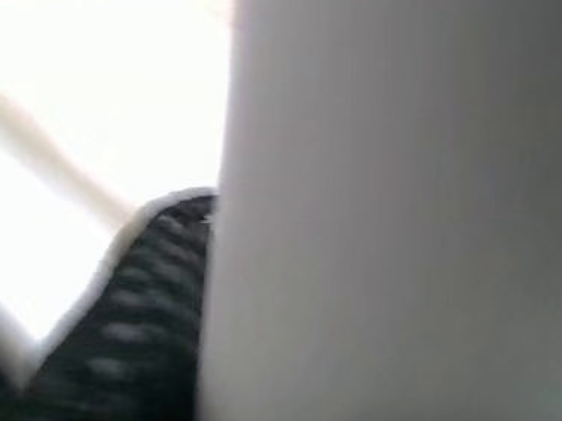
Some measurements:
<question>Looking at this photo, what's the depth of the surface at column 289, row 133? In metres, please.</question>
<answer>0.064 metres</answer>
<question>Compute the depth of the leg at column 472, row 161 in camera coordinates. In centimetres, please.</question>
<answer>5.3 centimetres</answer>
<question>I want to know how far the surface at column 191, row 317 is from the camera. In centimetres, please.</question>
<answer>6.7 centimetres</answer>
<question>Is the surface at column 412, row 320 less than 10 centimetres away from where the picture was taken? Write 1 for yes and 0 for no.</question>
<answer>1</answer>
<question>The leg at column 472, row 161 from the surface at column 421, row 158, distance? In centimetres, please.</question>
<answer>0.5 centimetres</answer>
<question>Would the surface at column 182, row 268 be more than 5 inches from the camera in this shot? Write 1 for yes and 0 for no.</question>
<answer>0</answer>
